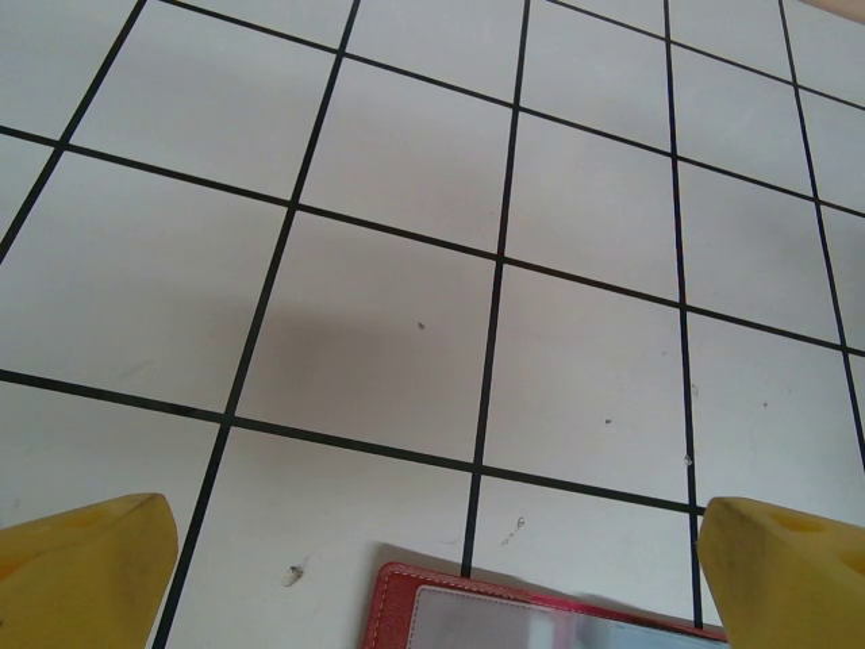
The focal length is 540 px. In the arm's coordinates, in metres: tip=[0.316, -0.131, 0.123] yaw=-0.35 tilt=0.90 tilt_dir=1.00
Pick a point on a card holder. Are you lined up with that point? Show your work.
Card holder: at (541, 619)
Spot straight below the gripper: (353, 542)
Offset right in the picture ~ 0.072 m
Offset up in the picture ~ -0.027 m
Picture right, in the arm's axes = (cos(yaw), sin(yaw)) = (cos(-0.35), sin(-0.35)) = (0.939, -0.343)
Picture up, in the arm's axes = (-sin(yaw), cos(yaw)) = (0.343, 0.939)
Move = offset right * picture right + offset up * picture up = 0.072 * (0.939, -0.343) + (-0.027) * (0.343, 0.939) = (0.058, -0.050) m
Goal = tip + move = (0.316, -0.131) + (0.058, -0.050) = (0.374, -0.181) m
Distance to move = sqrt(0.058**2 + (-0.050)**2) = 0.077 m
Lined up (within 0.02 m)? 0.077 >= 0.02, so no
